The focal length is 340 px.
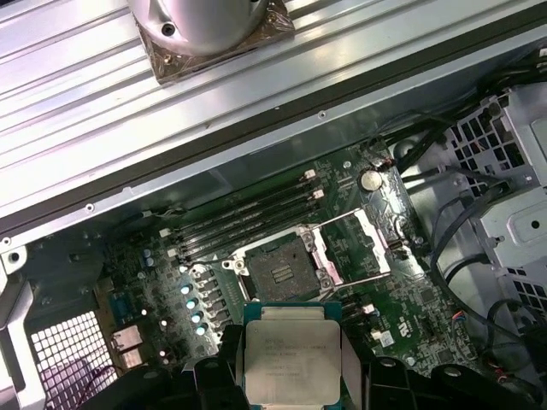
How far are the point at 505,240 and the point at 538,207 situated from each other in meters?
0.035

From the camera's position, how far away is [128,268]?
1.086ft

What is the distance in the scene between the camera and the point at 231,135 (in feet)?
0.615

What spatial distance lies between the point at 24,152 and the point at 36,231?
23.0cm

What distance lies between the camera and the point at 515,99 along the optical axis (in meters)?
0.256

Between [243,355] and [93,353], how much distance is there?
0.610ft

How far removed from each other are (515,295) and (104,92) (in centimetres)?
47.5

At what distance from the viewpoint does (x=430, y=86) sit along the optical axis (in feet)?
0.681

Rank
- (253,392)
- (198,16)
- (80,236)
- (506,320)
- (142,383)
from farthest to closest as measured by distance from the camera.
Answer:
(506,320), (198,16), (80,236), (253,392), (142,383)

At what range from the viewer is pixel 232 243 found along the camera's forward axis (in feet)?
1.081

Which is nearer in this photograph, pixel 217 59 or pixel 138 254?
pixel 138 254

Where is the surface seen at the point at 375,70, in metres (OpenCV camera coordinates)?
(0.058, -0.077, 0.187)

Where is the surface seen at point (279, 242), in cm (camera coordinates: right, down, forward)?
(0.7, 3.2, 32.8)

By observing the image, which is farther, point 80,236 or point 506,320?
point 506,320

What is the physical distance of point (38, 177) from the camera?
35.7 cm

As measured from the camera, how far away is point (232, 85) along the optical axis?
0.366 metres

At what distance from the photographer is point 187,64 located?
1.180 feet

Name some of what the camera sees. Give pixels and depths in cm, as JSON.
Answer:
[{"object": "chip", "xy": [291, 363], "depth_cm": 15.4}, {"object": "cover", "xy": [355, 248], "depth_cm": 32.8}, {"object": "socket", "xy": [278, 269], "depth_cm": 32.6}]
